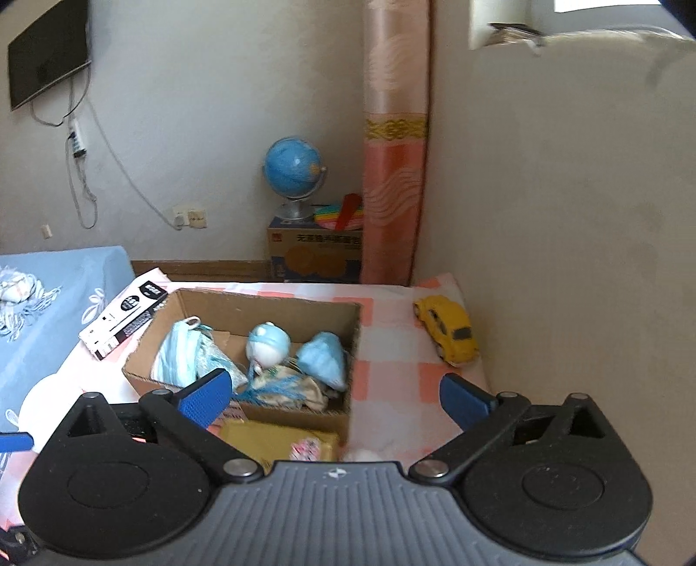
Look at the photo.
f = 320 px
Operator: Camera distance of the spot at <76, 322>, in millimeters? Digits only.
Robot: 644
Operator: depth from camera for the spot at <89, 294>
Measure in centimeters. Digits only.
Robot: 68.8
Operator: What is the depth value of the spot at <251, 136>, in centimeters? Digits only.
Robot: 106.9
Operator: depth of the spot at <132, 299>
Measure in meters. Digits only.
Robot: 0.432
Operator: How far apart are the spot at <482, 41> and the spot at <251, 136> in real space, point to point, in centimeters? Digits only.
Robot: 93.8
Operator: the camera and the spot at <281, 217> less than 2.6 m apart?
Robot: Yes.
